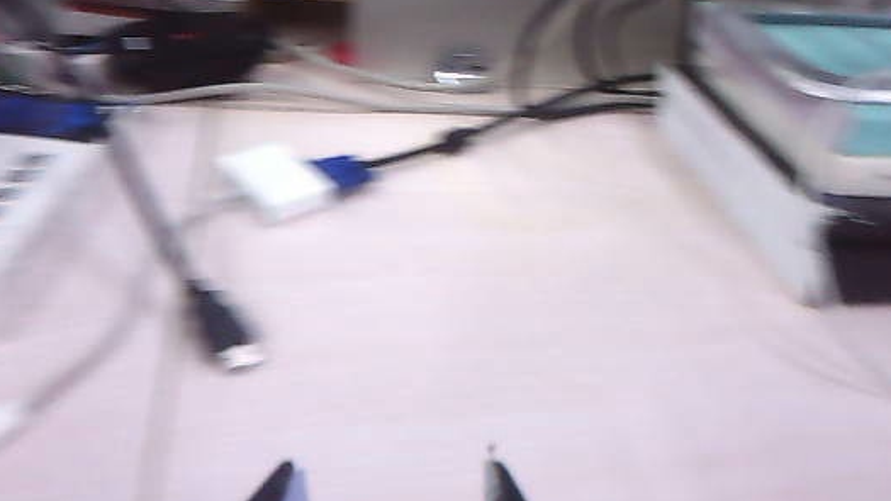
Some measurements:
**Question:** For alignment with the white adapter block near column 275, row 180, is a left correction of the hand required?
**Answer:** Yes

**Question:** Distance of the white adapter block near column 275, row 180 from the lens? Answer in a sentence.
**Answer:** From the viewpoint of this photo, the white adapter block near column 275, row 180 is 43.9cm away.

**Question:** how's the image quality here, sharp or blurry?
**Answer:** It's quite blurry, with what looks like motion blur across the frame.

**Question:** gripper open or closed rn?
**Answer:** open

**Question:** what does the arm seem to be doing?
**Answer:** moving over a desk with cables, exact task unclear

